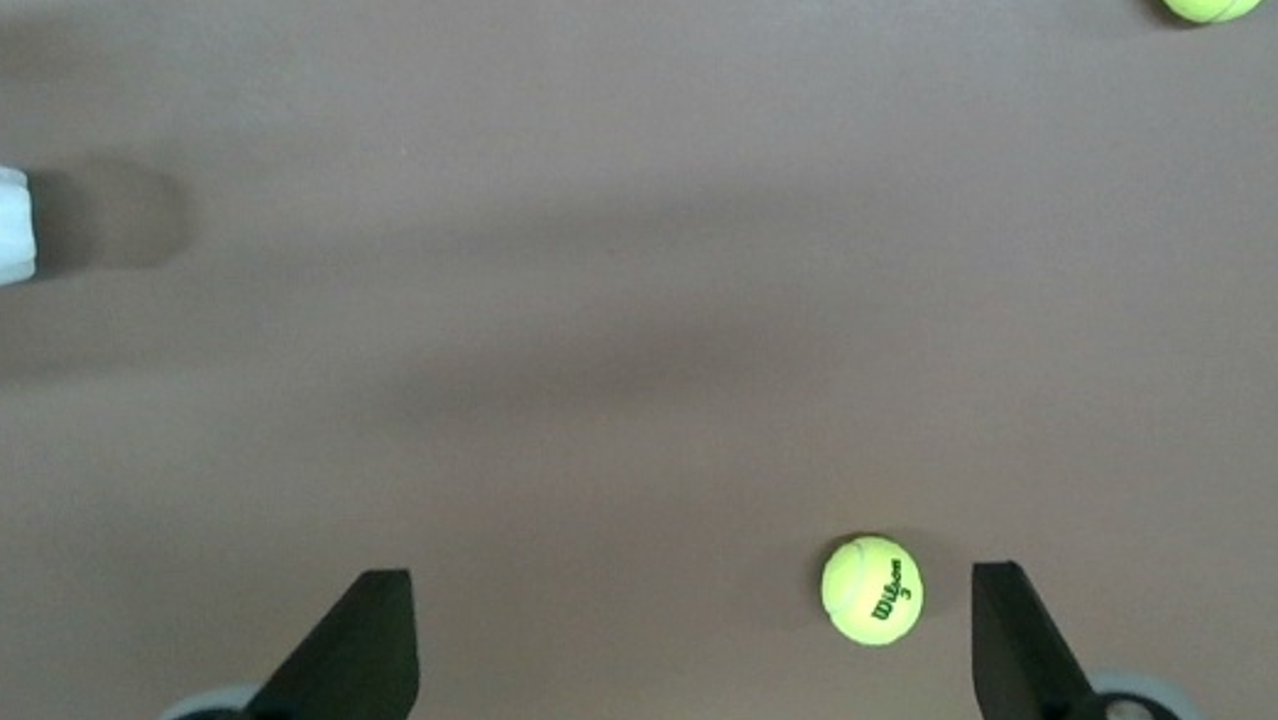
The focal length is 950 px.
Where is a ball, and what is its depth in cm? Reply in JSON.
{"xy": [872, 588], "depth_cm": 61.9}
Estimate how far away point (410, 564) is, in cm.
69.0
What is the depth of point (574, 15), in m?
0.610
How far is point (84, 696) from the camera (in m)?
0.721
